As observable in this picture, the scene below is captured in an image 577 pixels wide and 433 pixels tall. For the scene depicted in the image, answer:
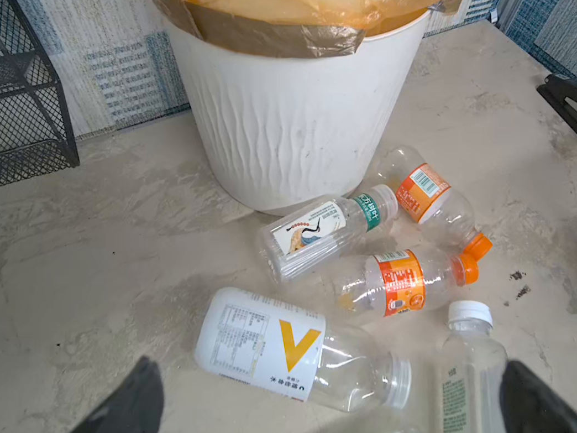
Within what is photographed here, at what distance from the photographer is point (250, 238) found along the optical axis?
1.441 feet

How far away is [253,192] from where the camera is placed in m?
0.42

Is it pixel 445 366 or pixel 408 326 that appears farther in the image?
pixel 408 326

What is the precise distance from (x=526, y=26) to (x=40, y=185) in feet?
2.85

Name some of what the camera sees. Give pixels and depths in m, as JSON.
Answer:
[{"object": "V-label bottle", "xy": [275, 344], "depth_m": 0.321}, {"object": "bin", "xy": [291, 120], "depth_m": 0.302}]

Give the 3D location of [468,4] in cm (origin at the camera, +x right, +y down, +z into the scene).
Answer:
(35.2, -38.9, 64.6)

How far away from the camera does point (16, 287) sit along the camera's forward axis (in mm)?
412

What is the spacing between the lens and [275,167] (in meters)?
0.36

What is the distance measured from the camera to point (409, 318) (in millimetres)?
399

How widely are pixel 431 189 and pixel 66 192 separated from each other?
42.1 centimetres

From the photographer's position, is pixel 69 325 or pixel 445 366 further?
pixel 69 325

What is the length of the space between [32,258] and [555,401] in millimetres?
471

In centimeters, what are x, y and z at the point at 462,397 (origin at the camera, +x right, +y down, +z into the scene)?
(14.9, 14.2, 32.1)

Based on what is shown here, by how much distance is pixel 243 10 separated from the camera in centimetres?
21.4

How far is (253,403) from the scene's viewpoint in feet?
1.19

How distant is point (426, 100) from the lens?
1.833ft

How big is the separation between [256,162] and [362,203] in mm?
125

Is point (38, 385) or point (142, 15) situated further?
point (142, 15)
